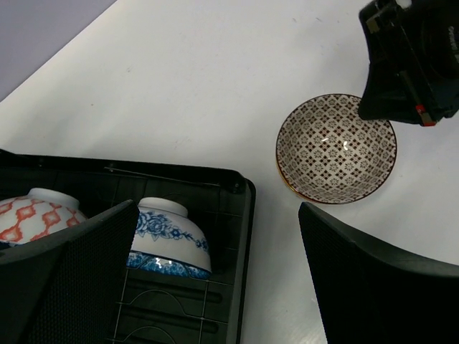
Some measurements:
the orange-lattice bowl at 36,215 horizontal offset from tool tip ... Left 0.167 meters
the orange-lattice bowl at 36,215 forward distance from tips along the tool axis ... 0.046 meters
gripper lateral delta to the blue-patterned bowl at 168,240 ... Left 0.040 meters
